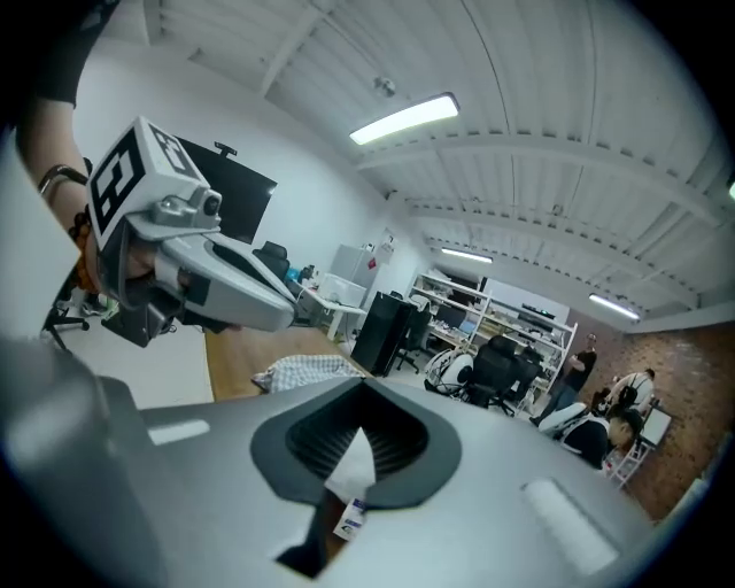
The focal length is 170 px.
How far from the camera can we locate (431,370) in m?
1.530

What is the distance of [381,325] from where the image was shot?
191.8 cm

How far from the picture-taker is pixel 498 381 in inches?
51.34

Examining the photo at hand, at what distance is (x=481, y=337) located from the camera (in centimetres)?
320.3

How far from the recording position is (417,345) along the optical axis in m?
2.457

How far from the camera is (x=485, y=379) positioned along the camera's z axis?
54.38 inches

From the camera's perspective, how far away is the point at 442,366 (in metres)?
1.506

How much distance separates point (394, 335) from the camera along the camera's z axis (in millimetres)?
2020
